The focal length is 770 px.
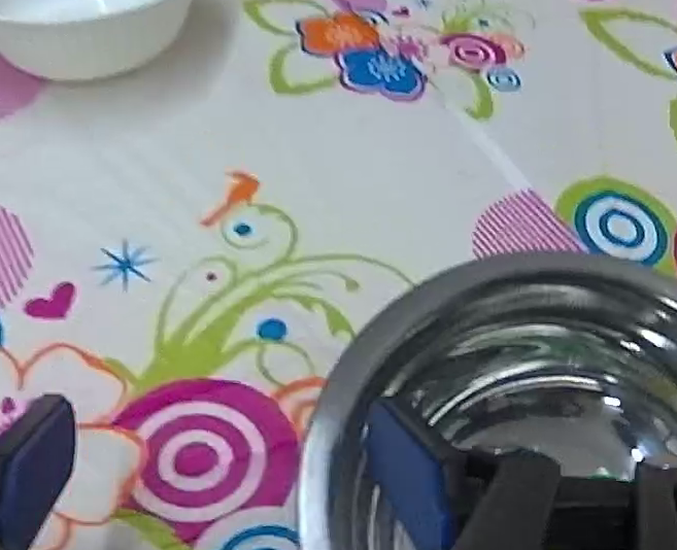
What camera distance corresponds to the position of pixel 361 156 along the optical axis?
0.287m

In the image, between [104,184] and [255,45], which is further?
[255,45]

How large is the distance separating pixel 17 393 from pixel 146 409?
3.9 cm

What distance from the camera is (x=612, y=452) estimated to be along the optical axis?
7.95 inches

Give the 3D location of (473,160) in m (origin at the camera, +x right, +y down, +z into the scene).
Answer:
(0.053, -0.044, 0.293)

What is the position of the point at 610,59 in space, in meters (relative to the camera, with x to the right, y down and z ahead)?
(0.135, -0.102, 0.348)

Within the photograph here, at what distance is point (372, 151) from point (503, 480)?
0.685ft

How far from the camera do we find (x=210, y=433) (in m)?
0.212

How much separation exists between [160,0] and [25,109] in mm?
74

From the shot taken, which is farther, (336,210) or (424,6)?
(424,6)

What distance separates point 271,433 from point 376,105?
150mm

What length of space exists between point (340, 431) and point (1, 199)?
16.6cm

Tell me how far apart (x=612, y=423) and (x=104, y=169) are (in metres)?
0.193

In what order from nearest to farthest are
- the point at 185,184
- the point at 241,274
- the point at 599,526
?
the point at 599,526 → the point at 241,274 → the point at 185,184

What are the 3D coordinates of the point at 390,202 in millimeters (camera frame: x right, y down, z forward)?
(19, -26, 274)

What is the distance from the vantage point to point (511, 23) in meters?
0.357

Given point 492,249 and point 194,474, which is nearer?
point 194,474

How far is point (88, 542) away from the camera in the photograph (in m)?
0.186

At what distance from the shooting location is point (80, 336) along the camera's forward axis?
225 mm

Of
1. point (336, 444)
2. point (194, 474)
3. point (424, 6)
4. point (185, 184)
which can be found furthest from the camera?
point (424, 6)

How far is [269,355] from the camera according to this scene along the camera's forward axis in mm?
230

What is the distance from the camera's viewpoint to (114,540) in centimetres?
18.8

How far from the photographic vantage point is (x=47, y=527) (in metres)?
0.187
